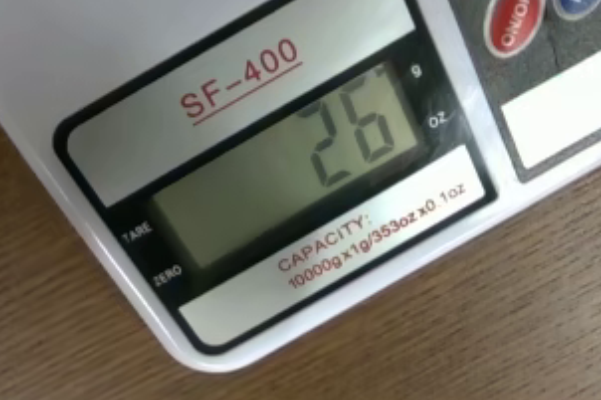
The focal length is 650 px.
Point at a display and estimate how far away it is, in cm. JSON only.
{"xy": [347, 134], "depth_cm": 12.1}
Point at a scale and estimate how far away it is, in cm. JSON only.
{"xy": [307, 52], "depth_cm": 11.4}
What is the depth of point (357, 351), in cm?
15.4
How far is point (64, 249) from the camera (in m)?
0.14
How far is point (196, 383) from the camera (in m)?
0.15
